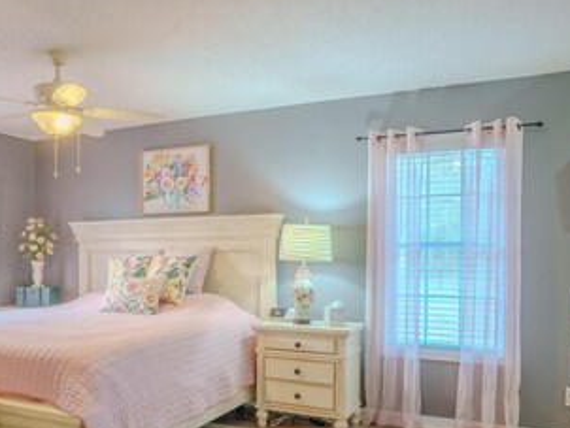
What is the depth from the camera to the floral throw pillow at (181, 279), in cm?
392.0
